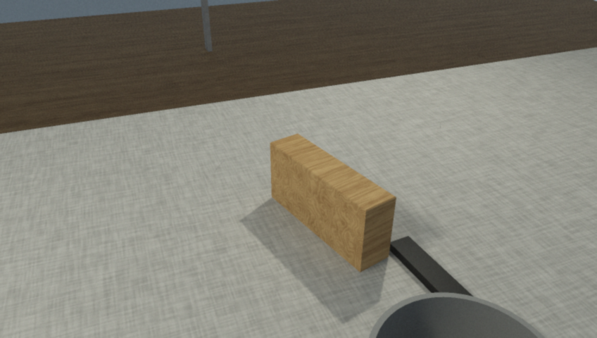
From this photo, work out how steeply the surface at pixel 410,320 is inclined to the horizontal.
roughly 89 degrees

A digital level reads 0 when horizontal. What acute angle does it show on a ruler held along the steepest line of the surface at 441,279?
roughly 0 degrees

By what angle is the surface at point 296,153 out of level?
roughly 0 degrees

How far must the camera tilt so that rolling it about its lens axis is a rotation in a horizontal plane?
roughly 58 degrees

